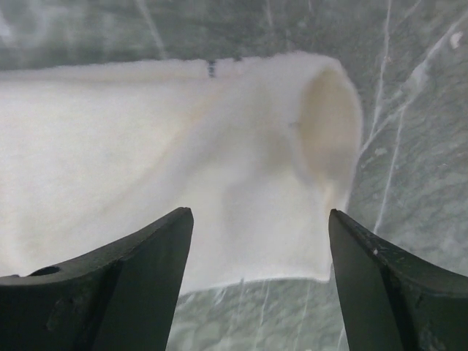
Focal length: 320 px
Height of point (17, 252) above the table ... 0 mm
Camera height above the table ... 199 mm
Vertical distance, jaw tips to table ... 64 mm
